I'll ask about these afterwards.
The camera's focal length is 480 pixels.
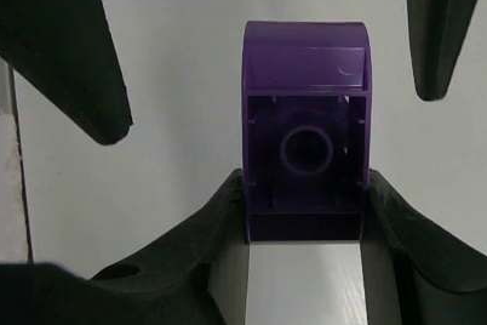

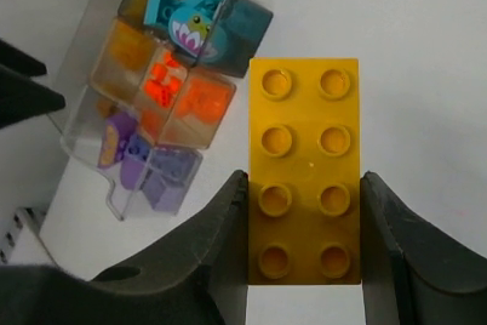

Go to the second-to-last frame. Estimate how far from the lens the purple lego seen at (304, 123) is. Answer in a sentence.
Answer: The purple lego seen at (304, 123) sits about 124 millimetres away.
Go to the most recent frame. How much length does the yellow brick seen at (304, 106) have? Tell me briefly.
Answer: 62 millimetres, roughly.
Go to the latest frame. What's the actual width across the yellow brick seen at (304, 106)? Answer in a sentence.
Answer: My estimate is 31 millimetres.
